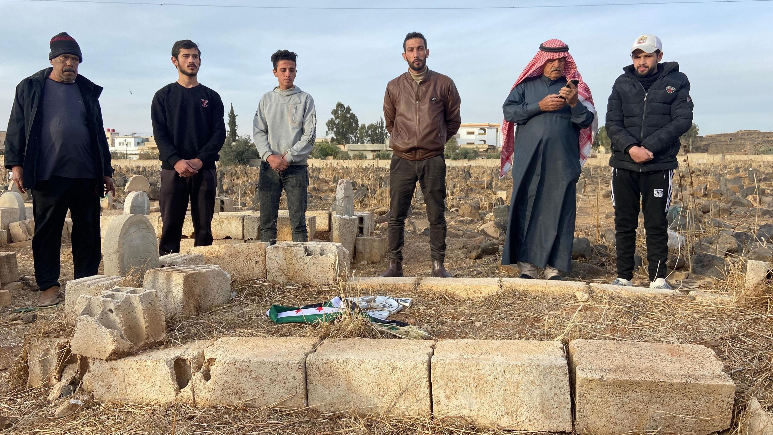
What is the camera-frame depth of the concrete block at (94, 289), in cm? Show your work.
Edge pixels: (64, 312), (122, 277)
Actual span across the view ≈ 43.6 cm
Span in the image = √((122 − 64)² + (312 − 277)²) = 68 px
Focal length ≈ 550 px
Distance from the camera = focal length × actual span / span in the image = 550 × 43.6 / 68 = 352.6 cm
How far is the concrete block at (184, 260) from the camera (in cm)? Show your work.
Edge pixels: (158, 261), (204, 258)
Actual span across the view ≈ 36.5 cm
Span in the image = √((204 − 158)² + (261 − 258)²) = 46 px
Distance from the camera = focal length × actual span / span in the image = 550 × 36.5 / 46 = 436.4 cm
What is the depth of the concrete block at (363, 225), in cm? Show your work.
Edge pixels: (363, 211), (363, 236)
Actual span across the view ≈ 32.3 cm
Span in the image = 236 − 211 = 25 px
Distance from the camera = focal length × actual span / span in the image = 550 × 32.3 / 25 = 710.6 cm
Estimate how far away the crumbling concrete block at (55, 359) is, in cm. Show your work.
Edge pixels: (27, 359), (77, 359)
Actual span across the view ≈ 28.6 cm
Span in the image = 77 − 27 = 50 px
Distance from the camera = focal length × actual span / span in the image = 550 × 28.6 / 50 = 314.6 cm
